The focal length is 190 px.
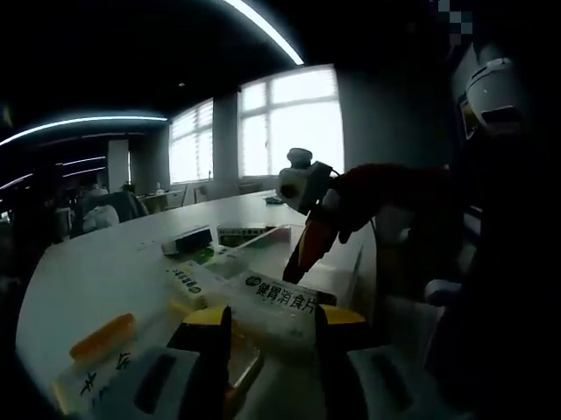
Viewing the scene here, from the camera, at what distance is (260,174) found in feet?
9.532

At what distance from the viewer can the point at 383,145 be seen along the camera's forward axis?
73.53 inches

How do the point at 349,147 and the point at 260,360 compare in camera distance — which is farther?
the point at 349,147

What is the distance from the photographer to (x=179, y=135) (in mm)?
3680

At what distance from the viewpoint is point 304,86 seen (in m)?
2.208

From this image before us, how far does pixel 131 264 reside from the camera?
0.336 m

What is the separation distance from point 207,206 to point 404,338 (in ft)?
3.887

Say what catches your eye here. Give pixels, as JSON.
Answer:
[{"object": "white medicine box", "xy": [279, 302]}, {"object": "clear plastic bin", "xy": [249, 372]}]

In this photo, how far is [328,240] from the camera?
186mm

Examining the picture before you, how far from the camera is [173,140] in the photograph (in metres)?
3.826

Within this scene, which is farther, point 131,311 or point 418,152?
point 418,152

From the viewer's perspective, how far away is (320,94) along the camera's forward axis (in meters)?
2.132

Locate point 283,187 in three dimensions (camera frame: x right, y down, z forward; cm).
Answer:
(0.8, -4.9, 26.5)

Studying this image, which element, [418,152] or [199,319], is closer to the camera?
[199,319]

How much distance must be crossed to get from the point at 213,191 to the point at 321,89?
2064 mm

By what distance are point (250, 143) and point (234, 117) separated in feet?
2.023

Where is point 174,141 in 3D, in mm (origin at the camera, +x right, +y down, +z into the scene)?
(-2577, -2008, 3806)

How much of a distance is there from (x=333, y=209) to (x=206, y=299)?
0.194 metres
